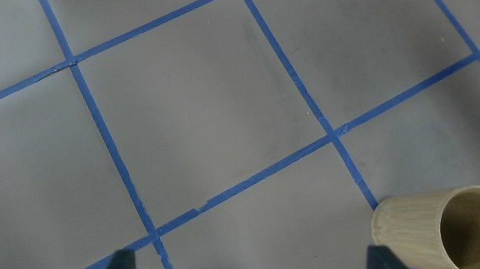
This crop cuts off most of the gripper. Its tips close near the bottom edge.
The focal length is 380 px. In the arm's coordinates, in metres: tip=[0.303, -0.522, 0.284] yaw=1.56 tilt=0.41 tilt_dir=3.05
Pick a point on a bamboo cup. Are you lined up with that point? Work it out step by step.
Bamboo cup: pixel (432, 228)
Spot straight below the gripper: (225, 247)
Offset right in the picture ≈ 0.176 m
Offset up in the picture ≈ 0.013 m
Picture right, in the arm's axes = (cos(yaw), sin(yaw)) = (cos(1.56), sin(1.56)) = (0.011, 1.000)
Picture up, in the arm's axes = (-sin(yaw), cos(yaw)) = (-1.000, 0.011)
Move = offset right × picture right + offset up × picture up = 0.176 × (0.011, 1.000) + 0.013 × (-1.000, 0.011) = (-0.011, 0.176) m
Target = tip + move = (0.303, -0.522) + (-0.011, 0.176) = (0.292, -0.346) m
Length of the move = √((-0.011)² + 0.176²) = 0.176 m
Lined up (within 0.02 m)? 0.176 ≥ 0.02, so no
